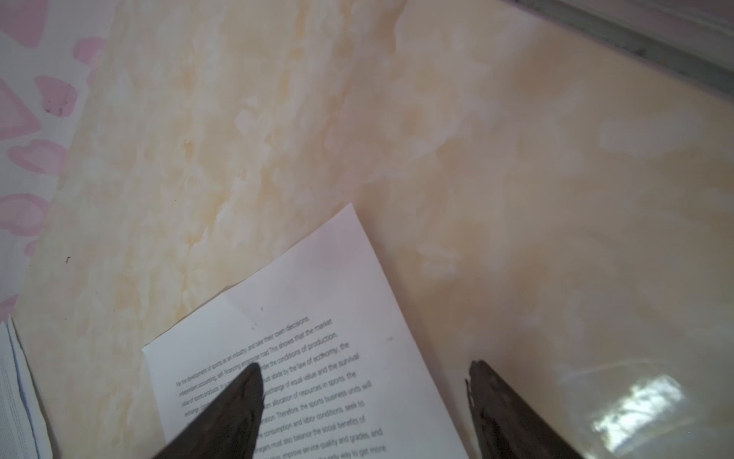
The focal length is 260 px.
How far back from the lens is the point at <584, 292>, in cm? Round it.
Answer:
9 cm
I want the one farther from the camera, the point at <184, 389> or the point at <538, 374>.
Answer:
the point at <184, 389>
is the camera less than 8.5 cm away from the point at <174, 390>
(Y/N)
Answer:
N
